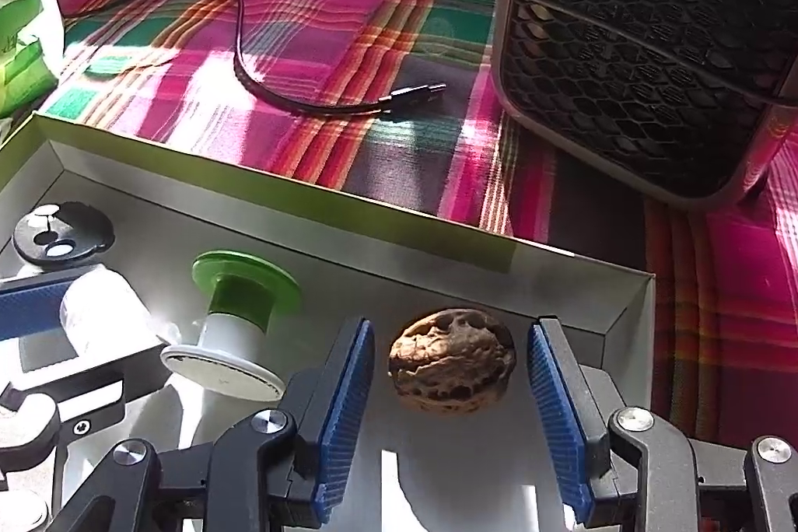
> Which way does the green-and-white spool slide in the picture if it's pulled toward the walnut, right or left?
Right.
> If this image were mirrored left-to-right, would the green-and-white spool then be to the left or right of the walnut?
Right.
